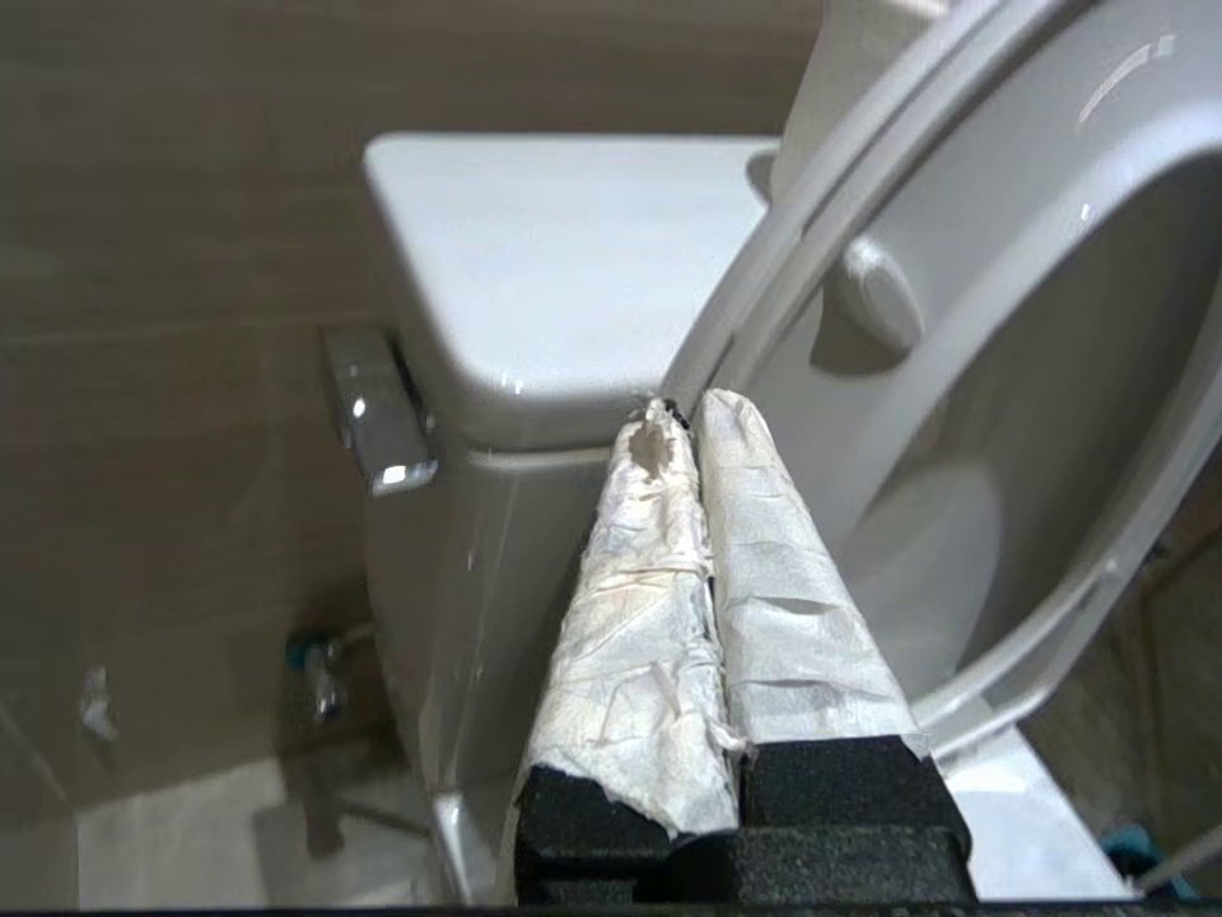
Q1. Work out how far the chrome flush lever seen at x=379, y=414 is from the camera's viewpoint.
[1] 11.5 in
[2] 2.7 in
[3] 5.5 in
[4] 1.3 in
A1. 1

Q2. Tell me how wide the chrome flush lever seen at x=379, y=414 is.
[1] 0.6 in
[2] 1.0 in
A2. 2

